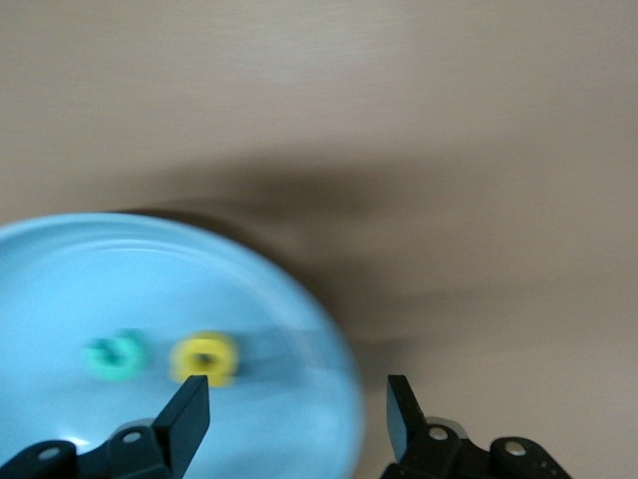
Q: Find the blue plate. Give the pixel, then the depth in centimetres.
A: (60, 270), 16.6 centimeters
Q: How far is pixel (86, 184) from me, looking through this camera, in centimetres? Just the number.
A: 16.1
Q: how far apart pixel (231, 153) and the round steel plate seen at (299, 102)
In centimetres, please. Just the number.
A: Not visible
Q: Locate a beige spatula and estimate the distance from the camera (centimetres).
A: Beige spatula not visible
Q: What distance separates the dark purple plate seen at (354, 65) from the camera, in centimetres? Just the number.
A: No dark purple plate visible
